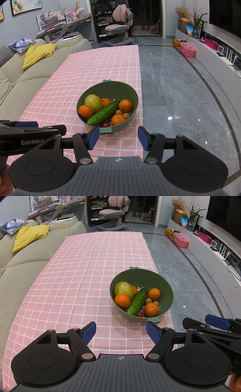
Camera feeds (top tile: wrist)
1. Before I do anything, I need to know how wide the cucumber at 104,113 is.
My estimate is 3.7cm.
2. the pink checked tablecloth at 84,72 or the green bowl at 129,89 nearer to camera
Going with the green bowl.
